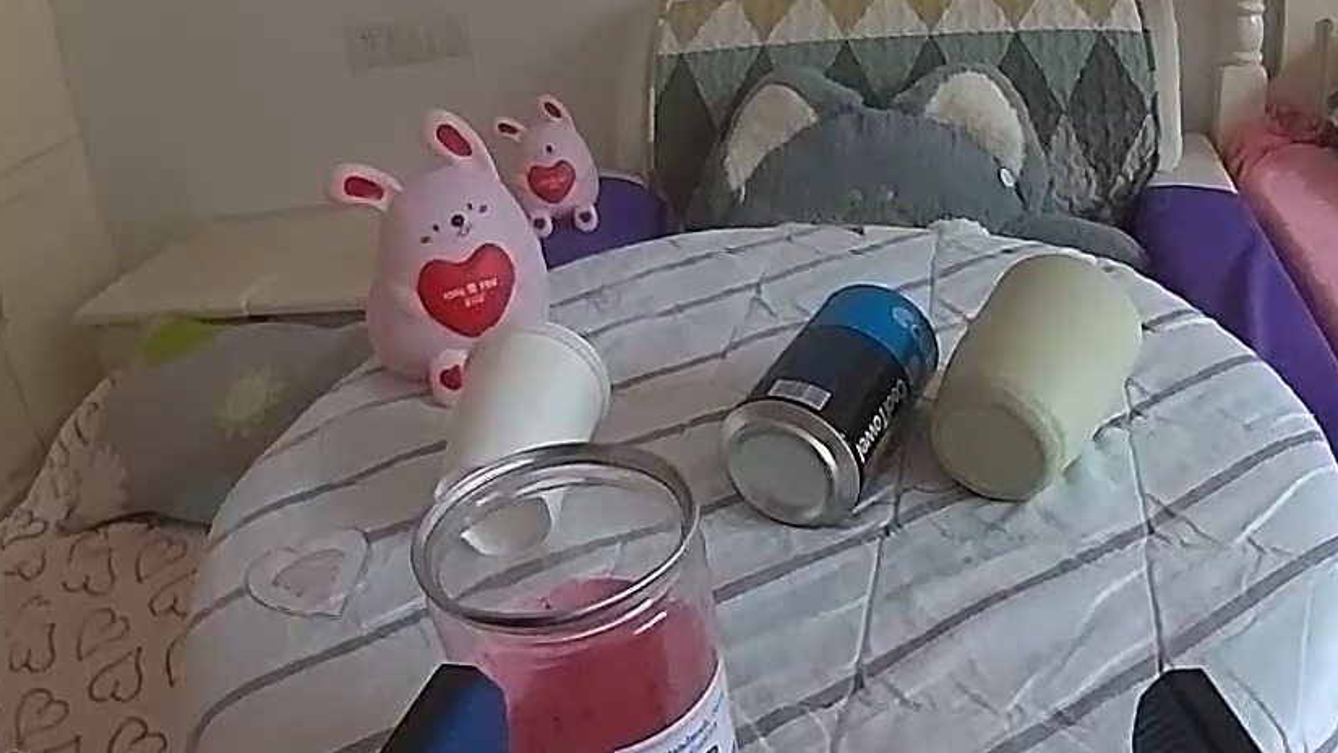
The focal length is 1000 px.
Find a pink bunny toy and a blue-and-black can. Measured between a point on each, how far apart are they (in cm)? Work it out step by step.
Pink bunny toy: at (448, 255), depth ~ 53.8 cm
Blue-and-black can: at (832, 409), depth ~ 41.0 cm
Offset across the image ~ 23.4 cm
Depth offset = 53.8 - 41.0 = 12.8 cm
Straight-line distance = sqrt(offset across the image**2 + depth offset**2) = sqrt(23.4**2 + 12.8**2) = 26.7 cm
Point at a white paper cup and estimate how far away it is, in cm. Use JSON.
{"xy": [524, 393], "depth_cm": 43.5}
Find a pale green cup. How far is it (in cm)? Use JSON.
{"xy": [1040, 377], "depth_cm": 41.2}
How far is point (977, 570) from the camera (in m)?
0.394
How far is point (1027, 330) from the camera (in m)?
0.431
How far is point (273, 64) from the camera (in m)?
1.602
